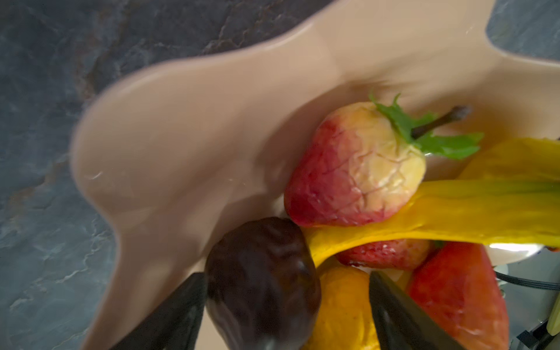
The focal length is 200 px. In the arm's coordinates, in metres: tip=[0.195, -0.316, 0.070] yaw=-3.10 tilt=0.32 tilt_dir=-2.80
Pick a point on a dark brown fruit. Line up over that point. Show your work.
Dark brown fruit: at (264, 281)
Spot straight below the gripper: (281, 283)
Error right in the image ≈ -0.010 m
Error up in the image ≈ 0.009 m
Image right, in the arm's axes = (cos(yaw), sin(yaw)) = (cos(-3.10), sin(-3.10)) = (-0.999, -0.042)
Image up, in the arm's axes = (-sin(yaw), cos(yaw)) = (0.042, -0.999)
Move = error right × image right + error up × image up = -0.010 × (-0.999, -0.042) + 0.009 × (0.042, -0.999) = (0.010, -0.009) m
Goal = tip + move = (0.195, -0.316) + (0.010, -0.009) = (0.205, -0.325) m
Distance to move = √(0.010² + (-0.009)²) = 0.013 m
Lined up before moving (within 0.02 m)? 0.013 < 0.02, so yes
